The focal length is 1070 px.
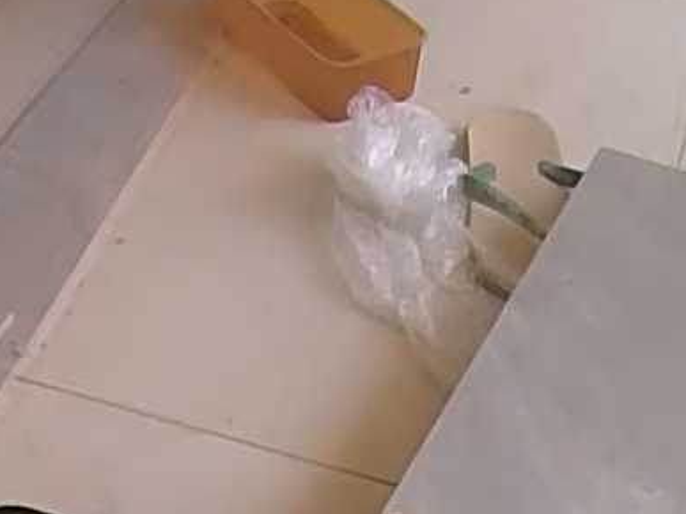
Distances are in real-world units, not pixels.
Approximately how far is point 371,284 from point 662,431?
0.273m

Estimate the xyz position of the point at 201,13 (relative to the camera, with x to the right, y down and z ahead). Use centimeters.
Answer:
(-14.8, -25.5, 112.1)

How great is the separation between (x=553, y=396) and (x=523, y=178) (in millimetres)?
335

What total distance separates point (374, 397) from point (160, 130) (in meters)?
0.367

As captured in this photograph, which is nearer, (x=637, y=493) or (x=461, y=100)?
(x=637, y=493)

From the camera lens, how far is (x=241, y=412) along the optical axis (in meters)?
0.720

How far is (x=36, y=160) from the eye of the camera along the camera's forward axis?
3.143 ft

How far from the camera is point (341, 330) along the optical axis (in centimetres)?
77.8

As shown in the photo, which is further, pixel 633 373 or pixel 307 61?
pixel 307 61

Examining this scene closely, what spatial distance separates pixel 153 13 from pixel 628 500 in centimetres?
79.1

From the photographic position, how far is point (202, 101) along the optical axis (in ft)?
3.340

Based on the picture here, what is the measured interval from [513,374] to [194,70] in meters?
0.564

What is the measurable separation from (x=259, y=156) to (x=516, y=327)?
330mm

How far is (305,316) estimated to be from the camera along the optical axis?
791mm

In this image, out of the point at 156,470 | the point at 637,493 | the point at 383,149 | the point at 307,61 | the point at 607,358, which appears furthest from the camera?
the point at 307,61

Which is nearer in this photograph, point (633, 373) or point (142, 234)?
point (633, 373)

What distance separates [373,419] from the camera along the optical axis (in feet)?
2.323

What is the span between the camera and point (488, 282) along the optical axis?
2.584 ft

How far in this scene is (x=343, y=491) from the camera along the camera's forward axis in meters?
0.684

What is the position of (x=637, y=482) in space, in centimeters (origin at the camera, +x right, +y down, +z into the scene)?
(15.8, 12.2, 57.6)

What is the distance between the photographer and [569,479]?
0.578m

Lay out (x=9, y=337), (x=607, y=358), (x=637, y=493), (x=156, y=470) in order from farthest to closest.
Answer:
(x=9, y=337) > (x=156, y=470) > (x=607, y=358) > (x=637, y=493)

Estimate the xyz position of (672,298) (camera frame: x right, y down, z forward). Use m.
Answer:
(0.207, 0.026, 0.665)
